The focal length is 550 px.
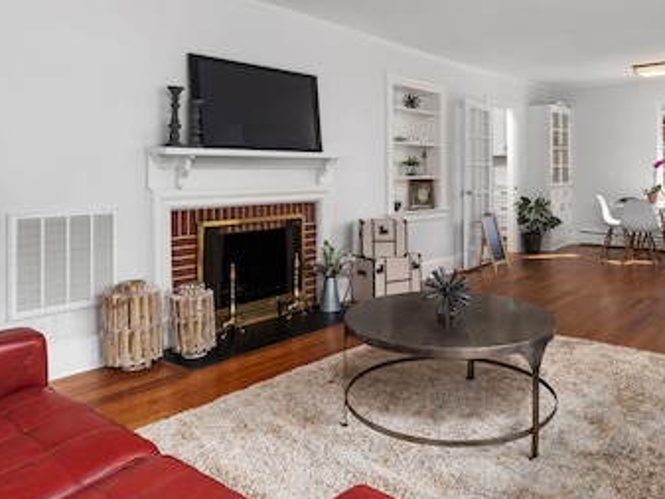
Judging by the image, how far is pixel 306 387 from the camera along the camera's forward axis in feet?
9.99

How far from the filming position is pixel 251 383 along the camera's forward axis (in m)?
3.17

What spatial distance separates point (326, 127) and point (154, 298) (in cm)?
199

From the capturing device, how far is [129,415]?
287 centimetres

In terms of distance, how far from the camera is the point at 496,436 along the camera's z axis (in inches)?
94.3

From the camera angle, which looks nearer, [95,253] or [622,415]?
[622,415]

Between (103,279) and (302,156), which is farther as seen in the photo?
(302,156)

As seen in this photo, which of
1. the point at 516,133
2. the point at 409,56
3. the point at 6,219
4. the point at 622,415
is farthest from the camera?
the point at 516,133

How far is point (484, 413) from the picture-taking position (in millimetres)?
2608

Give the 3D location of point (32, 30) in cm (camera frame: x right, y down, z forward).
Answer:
(-161, -120, 311)

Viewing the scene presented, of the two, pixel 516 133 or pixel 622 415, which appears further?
pixel 516 133

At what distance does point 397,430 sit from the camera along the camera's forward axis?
2.49 metres

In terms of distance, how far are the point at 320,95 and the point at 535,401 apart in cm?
318

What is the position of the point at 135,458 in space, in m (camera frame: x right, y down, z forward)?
(-0.48, 0.51, 1.54)

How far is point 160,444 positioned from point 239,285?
71.1 inches

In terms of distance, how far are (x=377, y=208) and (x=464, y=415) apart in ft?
9.18

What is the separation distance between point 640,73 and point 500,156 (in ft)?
6.74

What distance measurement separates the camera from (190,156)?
366cm

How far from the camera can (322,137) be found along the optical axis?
15.1 feet

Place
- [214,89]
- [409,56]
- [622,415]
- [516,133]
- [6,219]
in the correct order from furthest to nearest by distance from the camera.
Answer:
1. [516,133]
2. [409,56]
3. [214,89]
4. [6,219]
5. [622,415]

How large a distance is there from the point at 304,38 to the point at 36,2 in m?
1.92

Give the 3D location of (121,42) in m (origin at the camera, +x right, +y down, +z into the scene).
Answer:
(-1.27, -1.28, 3.45)

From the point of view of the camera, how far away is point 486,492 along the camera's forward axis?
203 cm
